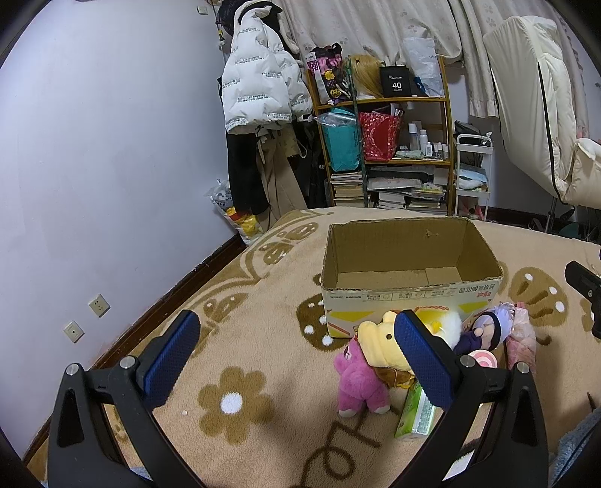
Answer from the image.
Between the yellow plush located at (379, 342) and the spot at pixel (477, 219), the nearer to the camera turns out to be the yellow plush located at (379, 342).
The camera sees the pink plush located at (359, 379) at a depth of 0.222 metres.
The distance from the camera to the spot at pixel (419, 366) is 0.074 metres.
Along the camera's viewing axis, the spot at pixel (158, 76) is 0.820 metres out.
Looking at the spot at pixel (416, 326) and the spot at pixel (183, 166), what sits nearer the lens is the spot at pixel (416, 326).
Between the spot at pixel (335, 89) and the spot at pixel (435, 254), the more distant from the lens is the spot at pixel (335, 89).
